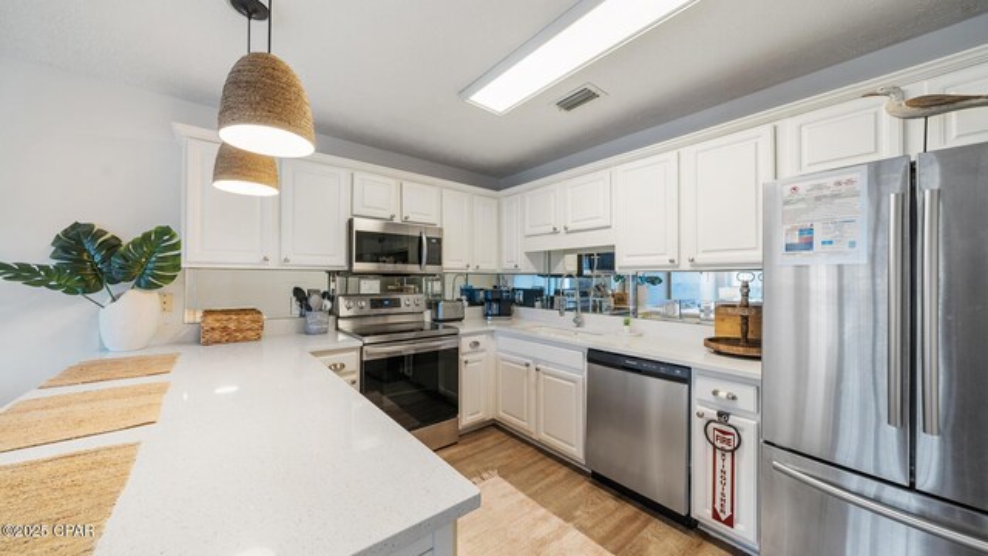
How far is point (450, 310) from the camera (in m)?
3.129
